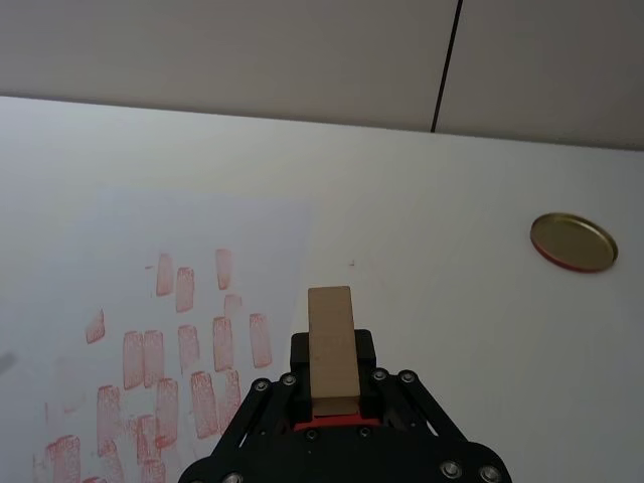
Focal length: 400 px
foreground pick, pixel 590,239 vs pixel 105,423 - Pixel 105,423
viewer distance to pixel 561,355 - 10.4 inches
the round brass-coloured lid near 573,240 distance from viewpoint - 13.0 inches
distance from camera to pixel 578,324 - 11.0 inches
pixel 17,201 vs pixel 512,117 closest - Pixel 17,201
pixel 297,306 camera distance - 11.5 inches
